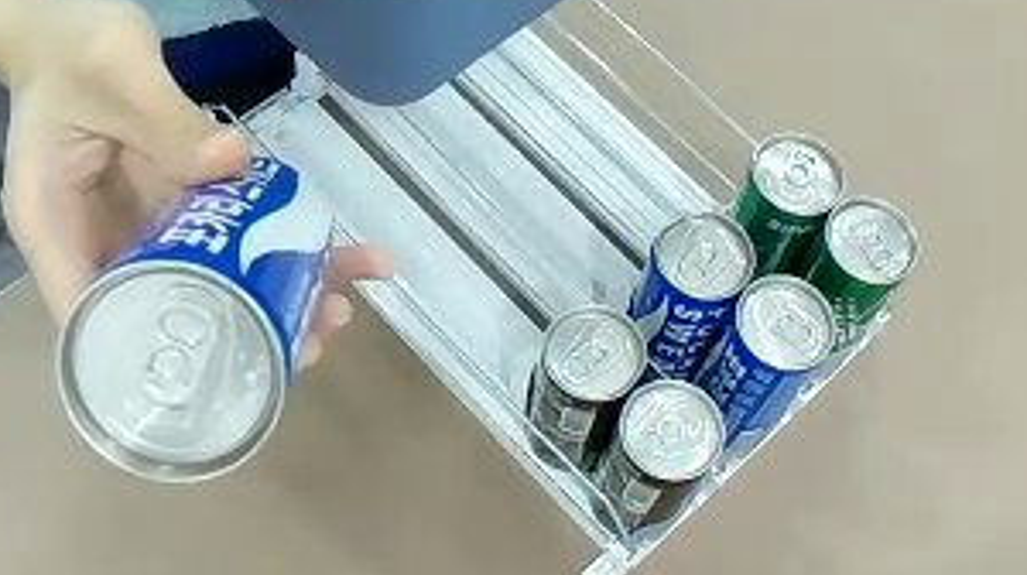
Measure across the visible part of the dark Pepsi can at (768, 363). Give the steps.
Real size: about 4.7 cm
Opposite edges: (727, 332), (800, 388)
Size in the image = sqrt((800 - 727)^2 + (388 - 332)^2) = 92 px
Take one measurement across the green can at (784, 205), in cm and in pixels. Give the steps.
Real size: about 4.5 cm
Opposite edges: (741, 191), (822, 218)
Size in the image = sqrt((822 - 741)^2 + (218 - 191)^2) = 85 px
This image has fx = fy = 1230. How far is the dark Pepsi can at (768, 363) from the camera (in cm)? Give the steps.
Distance = focal length * real size / size in the image = 1230 * 4.7 / 92 = 62.8 cm
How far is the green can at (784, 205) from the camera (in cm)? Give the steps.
Distance = focal length * real size / size in the image = 1230 * 4.5 / 85 = 65.1 cm
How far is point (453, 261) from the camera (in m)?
0.753
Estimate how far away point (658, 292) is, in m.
0.620
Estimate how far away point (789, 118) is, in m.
0.828
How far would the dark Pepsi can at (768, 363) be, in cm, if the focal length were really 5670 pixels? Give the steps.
Distance = focal length * real size / size in the image = 5670 * 4.7 / 92 = 289.7 cm
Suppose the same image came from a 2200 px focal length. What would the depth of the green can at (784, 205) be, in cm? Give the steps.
Distance = focal length * real size / size in the image = 2200 * 4.5 / 85 = 116.5 cm
